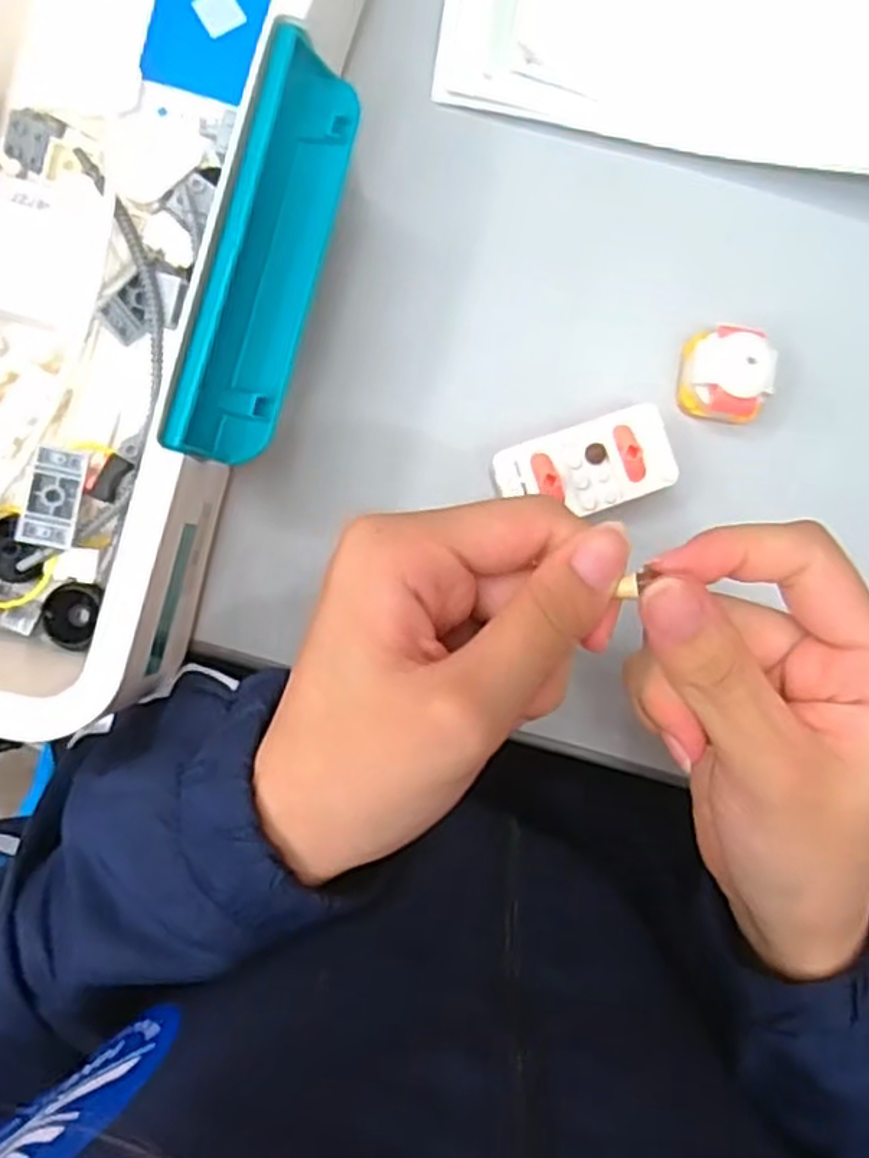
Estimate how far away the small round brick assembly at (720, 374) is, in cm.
32.7
